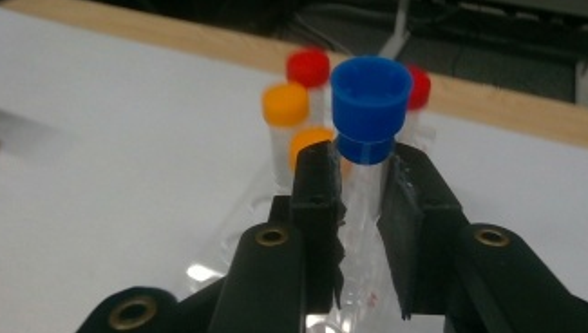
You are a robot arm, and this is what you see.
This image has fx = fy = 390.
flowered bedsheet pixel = Flowered bedsheet not found.
